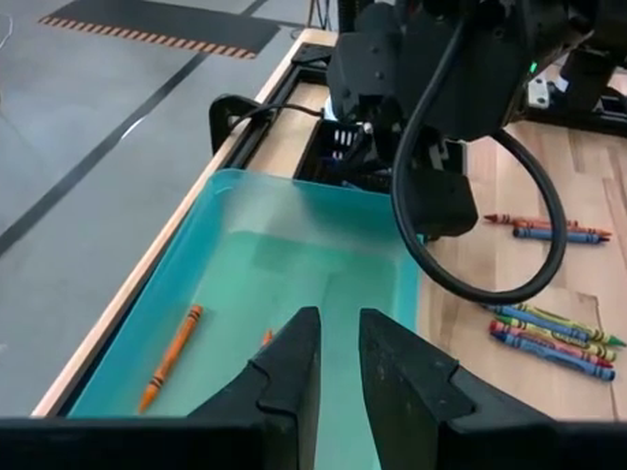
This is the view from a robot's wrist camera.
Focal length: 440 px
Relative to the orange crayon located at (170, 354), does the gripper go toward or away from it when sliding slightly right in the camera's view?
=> Away from.
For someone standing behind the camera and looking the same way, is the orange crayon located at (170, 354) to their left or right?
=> Left.
